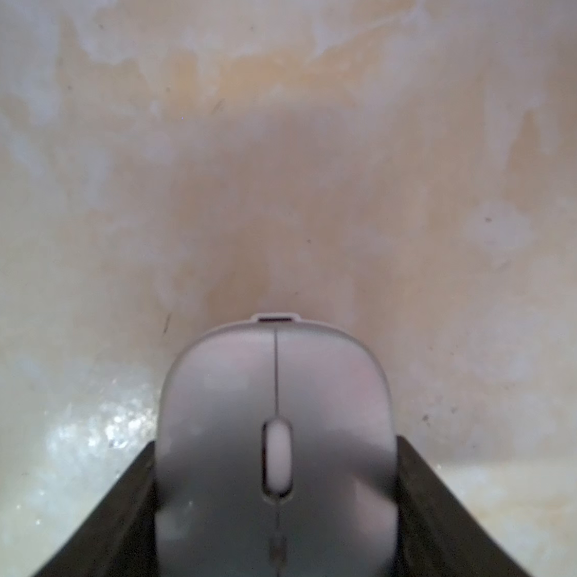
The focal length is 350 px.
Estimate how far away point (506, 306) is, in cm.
9.6
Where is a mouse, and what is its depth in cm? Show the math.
Location: (277, 434)
Edge pixels: (156, 448), (395, 448)
Size in the image = 395 - 156 = 239 px
Physical size: about 4.9 cm
Distance from the camera = focal length * physical size / size in the image = 350 * 4.9 / 239 = 7.2 cm
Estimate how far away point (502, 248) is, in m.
0.093
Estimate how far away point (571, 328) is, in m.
0.098
